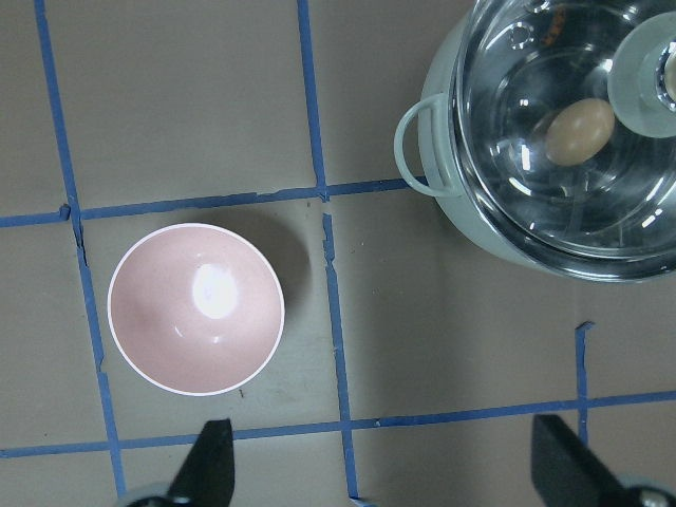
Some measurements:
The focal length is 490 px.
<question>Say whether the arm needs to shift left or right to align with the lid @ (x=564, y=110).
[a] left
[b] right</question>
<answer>b</answer>
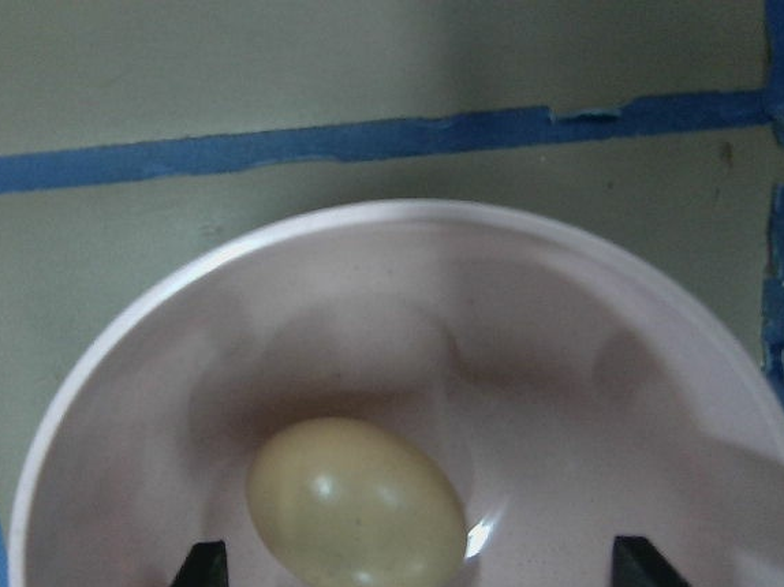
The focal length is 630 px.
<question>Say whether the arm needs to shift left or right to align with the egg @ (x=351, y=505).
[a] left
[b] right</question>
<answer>a</answer>
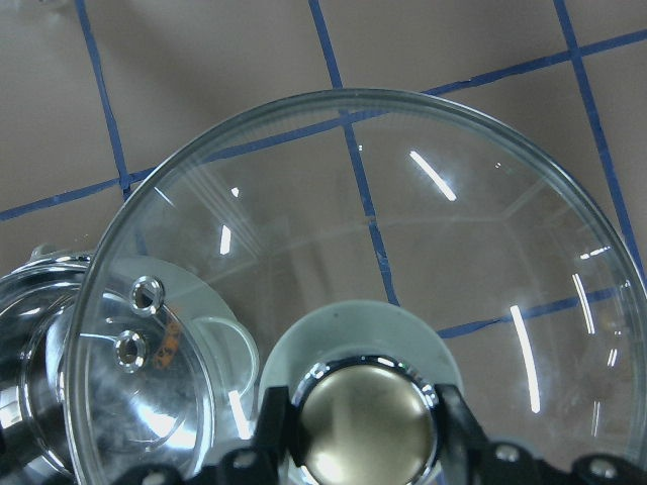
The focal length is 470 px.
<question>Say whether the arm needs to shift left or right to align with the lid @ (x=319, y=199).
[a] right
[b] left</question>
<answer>b</answer>
